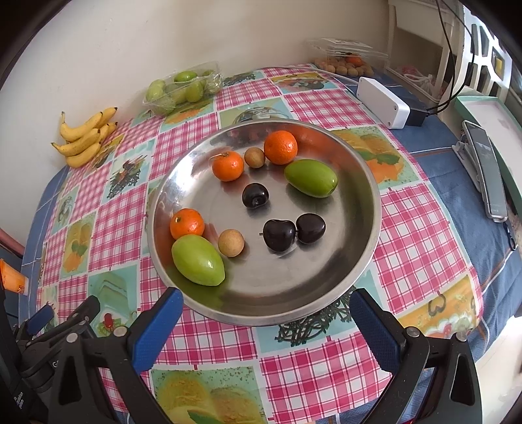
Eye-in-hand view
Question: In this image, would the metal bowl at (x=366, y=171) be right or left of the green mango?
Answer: right

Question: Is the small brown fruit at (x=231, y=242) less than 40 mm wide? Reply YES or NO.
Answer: YES

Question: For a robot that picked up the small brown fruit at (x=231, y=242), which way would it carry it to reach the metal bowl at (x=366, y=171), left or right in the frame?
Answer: right

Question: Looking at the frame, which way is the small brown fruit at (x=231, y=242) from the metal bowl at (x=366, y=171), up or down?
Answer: down

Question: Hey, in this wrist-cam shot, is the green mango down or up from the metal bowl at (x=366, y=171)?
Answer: down

